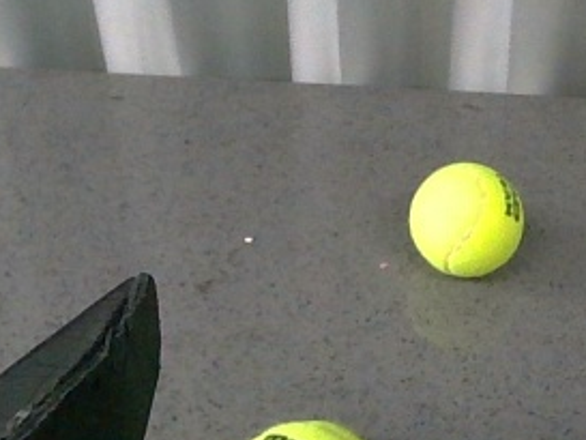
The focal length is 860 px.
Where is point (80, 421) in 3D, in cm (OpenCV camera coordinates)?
(-1.9, 1.9, 8.6)

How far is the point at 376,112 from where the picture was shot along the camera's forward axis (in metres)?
0.666

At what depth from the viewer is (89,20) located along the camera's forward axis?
0.729 metres

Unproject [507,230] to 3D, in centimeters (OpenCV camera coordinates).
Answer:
(12.0, 0.6, 47.1)

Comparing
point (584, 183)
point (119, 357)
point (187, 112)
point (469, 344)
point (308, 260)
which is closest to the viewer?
point (119, 357)

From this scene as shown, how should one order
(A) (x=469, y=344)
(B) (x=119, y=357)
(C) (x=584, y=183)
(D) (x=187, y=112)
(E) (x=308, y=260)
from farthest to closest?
(D) (x=187, y=112), (C) (x=584, y=183), (E) (x=308, y=260), (A) (x=469, y=344), (B) (x=119, y=357)

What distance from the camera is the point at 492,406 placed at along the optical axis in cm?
43.0

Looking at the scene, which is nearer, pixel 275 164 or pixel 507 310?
pixel 507 310

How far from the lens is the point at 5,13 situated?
0.712 meters

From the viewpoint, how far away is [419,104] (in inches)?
26.54

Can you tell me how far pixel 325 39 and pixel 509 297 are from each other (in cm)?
28.2

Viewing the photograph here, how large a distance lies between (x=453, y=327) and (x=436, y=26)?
296 millimetres

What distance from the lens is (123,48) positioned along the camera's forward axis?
0.716 meters

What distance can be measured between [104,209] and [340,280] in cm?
16.5

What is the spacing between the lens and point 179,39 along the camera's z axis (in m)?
0.701

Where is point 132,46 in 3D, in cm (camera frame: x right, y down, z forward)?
(-12.9, -14.2, 71.2)

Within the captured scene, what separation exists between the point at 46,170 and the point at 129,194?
66 mm

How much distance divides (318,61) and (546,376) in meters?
0.347

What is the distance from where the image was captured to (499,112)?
66.3 centimetres

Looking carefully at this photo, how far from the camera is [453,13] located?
660 mm

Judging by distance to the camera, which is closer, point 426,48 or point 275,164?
point 275,164

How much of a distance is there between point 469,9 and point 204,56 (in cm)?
22.4
